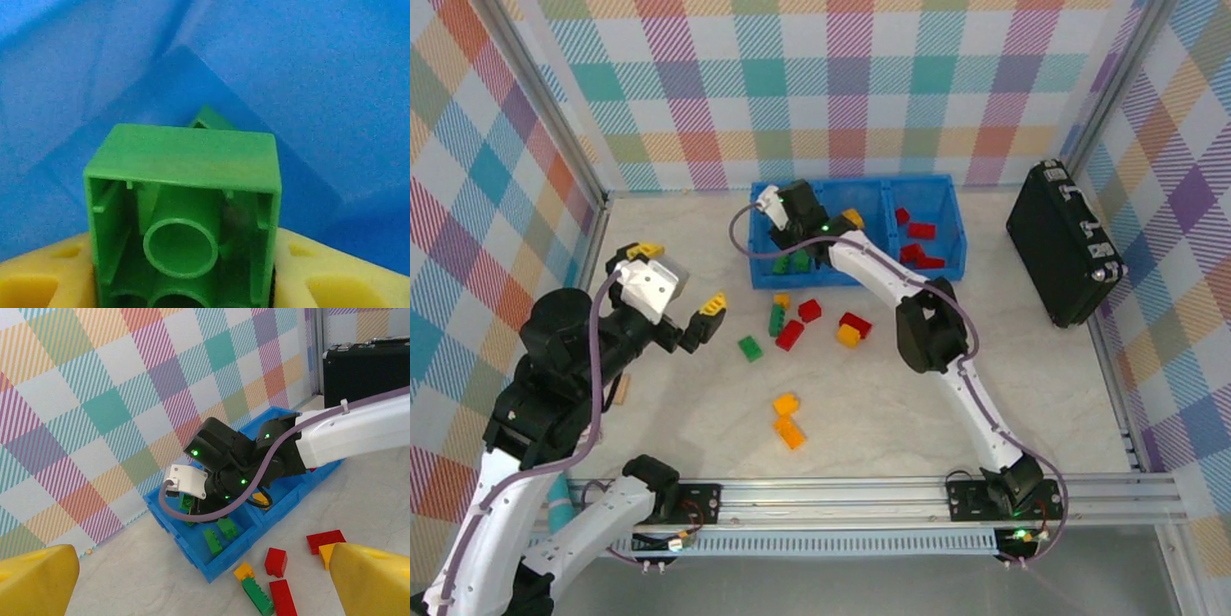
Give the straight-line distance between the green lego at pixel (183, 234) and the tool tip. Answer in cm. A rough figure will do.
2 centimetres

